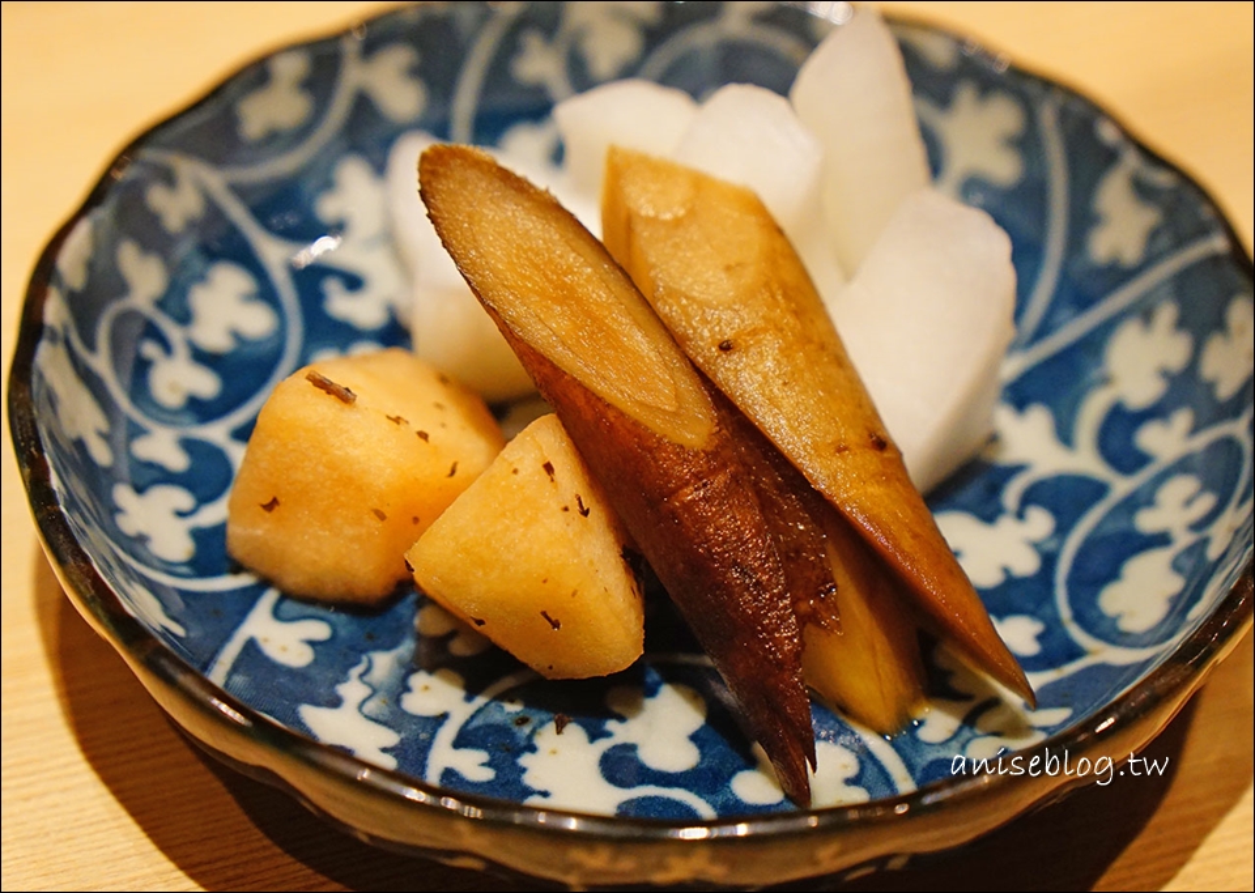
Q: Figure out the length of the brown cooked root vegetable @ [633, 433].
A: About 6.6 centimetres, I think.
Q: I'd like the distance from the camera to the pale yellow potato piece @ [354, 473].
A: Estimated at 16.8 centimetres.
Q: Do you know how wide the white daikon radish piece @ [934, 328] is?
A: It measures about 1.8 centimetres.
Q: How wide must the gripper open to fit around the pale yellow potato piece @ [354, 473]?
A: 2.7 centimetres
Q: Camera-wise, the white daikon radish piece @ [934, 328] or the brown cooked root vegetable @ [633, 433], which is closer?
A: That's the brown cooked root vegetable.
